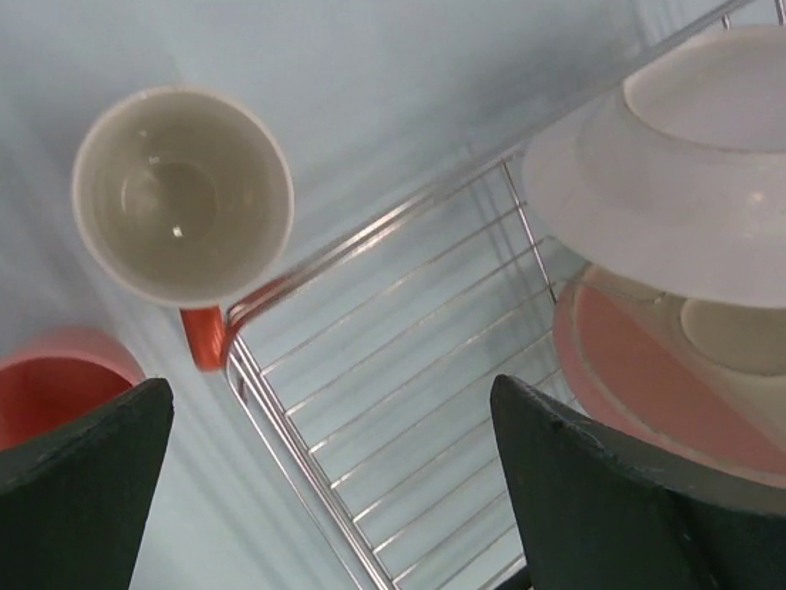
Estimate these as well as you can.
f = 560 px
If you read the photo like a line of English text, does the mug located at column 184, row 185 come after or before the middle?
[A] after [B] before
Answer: B
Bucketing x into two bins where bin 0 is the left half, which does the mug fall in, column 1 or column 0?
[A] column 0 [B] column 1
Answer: A
